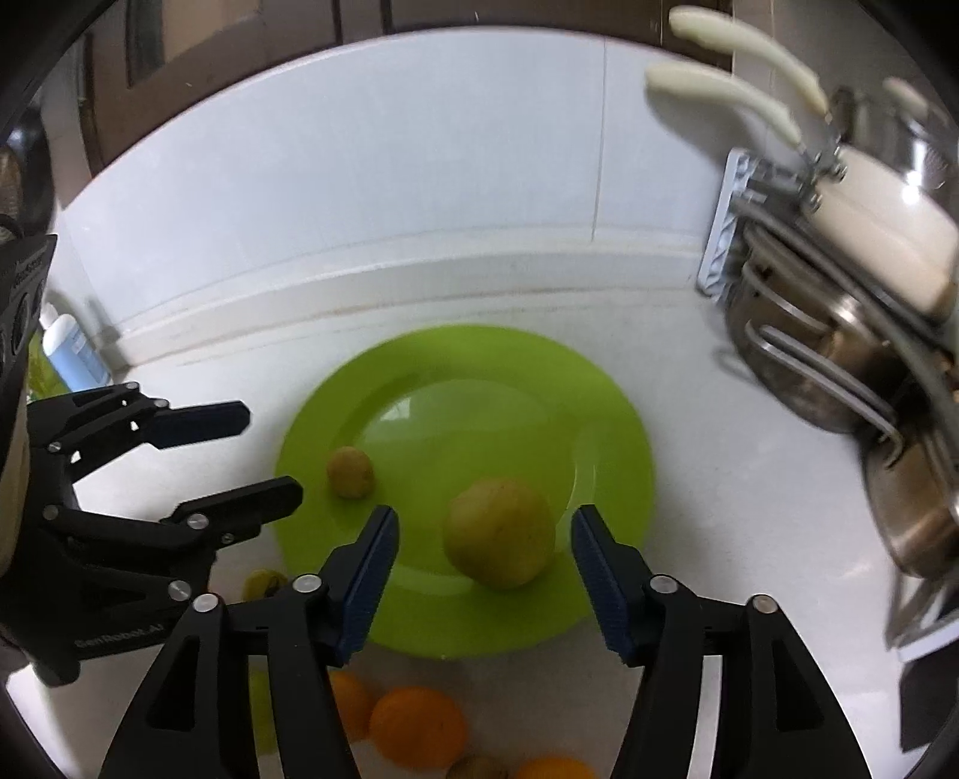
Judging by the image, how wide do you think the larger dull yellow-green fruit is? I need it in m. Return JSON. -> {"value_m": 0.049}
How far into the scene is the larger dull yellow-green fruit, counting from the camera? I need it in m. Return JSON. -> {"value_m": 0.140}
